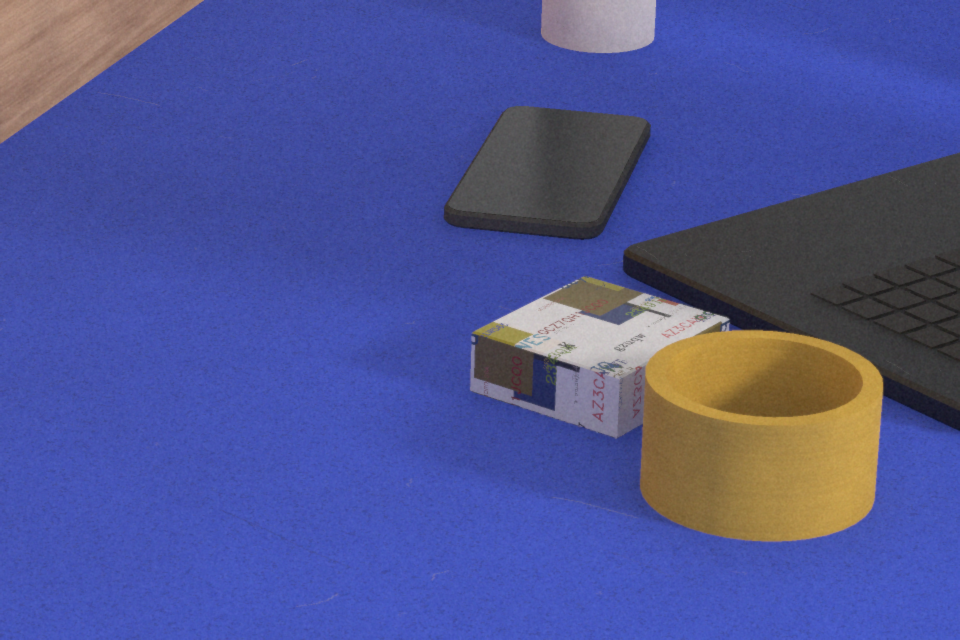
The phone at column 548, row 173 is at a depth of six feet.
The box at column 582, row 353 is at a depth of five feet.
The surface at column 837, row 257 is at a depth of five feet.
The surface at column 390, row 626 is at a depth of four feet.
